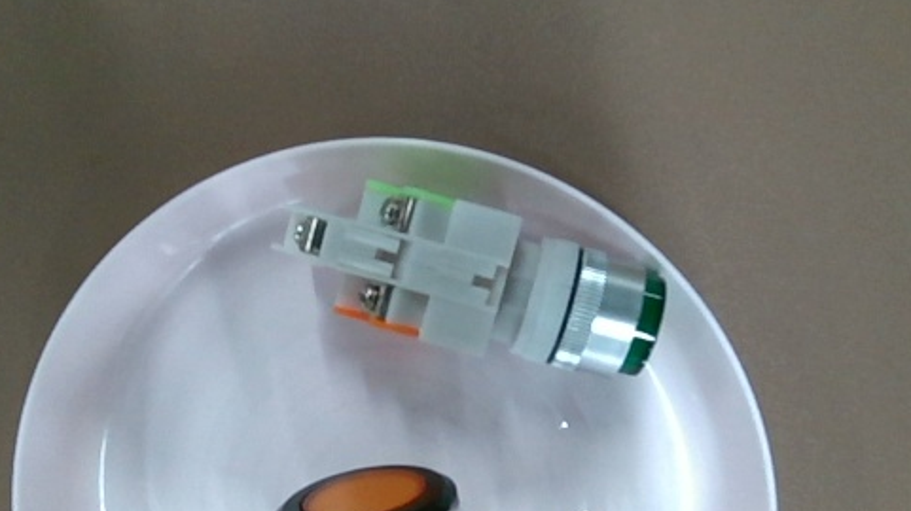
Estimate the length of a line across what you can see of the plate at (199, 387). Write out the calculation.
True size ~ 17.6 cm
Opposite edges: (20, 431), (760, 418)
Apparent size = sqrt((760 - 20)**2 + (431 - 418)**2) = 740 px
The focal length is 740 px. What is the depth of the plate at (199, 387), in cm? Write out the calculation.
Depth = focal length * true size / apparent size = 740 * 17.6 / 740 = 17.6 cm
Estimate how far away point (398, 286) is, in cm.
15.1
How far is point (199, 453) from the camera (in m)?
0.20
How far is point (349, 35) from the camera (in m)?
0.18
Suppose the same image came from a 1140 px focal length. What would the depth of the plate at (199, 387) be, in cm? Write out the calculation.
Depth = focal length * true size / apparent size = 1140 * 17.6 / 740 = 27.1 cm
